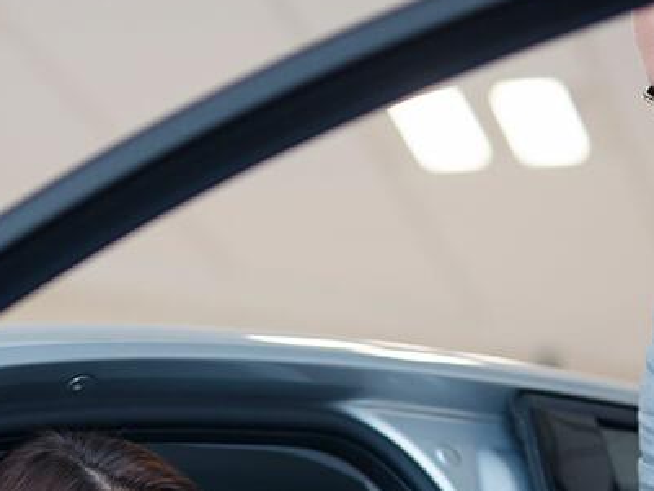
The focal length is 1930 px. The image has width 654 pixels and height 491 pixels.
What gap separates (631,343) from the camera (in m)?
10.9

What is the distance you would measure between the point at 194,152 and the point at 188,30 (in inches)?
206

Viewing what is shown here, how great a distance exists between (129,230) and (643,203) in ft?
24.0

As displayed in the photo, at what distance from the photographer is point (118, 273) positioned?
9.57 metres

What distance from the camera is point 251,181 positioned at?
778cm

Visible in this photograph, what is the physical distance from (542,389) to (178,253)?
7215mm

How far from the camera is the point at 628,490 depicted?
2.03 metres

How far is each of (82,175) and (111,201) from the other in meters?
0.02

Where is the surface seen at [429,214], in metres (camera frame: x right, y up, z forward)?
(0.43, 0.13, 8.28)

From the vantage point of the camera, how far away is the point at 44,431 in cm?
194

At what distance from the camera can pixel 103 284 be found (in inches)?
384

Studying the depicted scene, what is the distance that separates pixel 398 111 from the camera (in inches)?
269

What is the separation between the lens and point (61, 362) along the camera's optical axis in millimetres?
1736

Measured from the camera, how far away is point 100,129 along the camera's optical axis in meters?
7.04

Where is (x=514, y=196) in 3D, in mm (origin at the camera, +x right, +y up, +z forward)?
(762, 197, 8026)

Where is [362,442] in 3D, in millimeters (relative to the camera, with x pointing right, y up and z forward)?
(34, -194, 1898)
